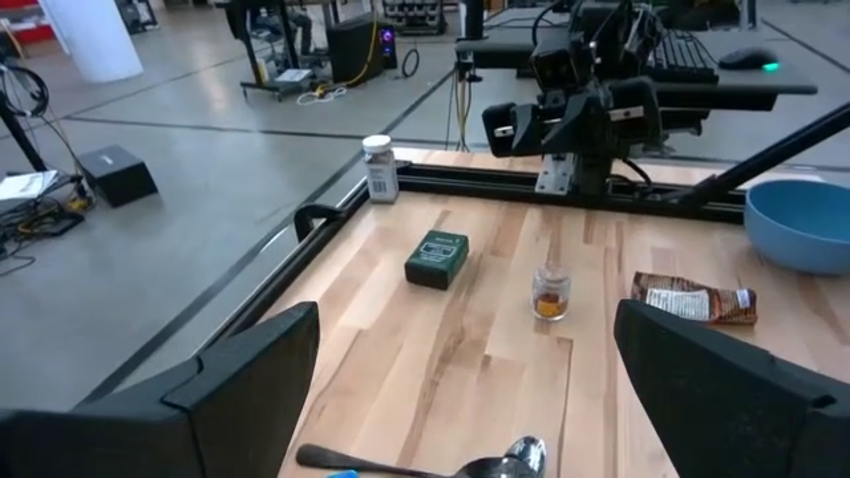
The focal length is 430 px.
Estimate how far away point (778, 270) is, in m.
0.520
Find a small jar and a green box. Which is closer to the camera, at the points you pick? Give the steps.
Small jar: at (550, 286), depth ≈ 45.8 cm
Green box: at (438, 258), depth ≈ 54.4 cm
Compare the depths: 45.8 < 54.4
Closer: small jar
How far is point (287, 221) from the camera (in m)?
2.421
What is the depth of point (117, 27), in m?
4.692
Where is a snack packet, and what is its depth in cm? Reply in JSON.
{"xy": [700, 303], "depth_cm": 46.5}
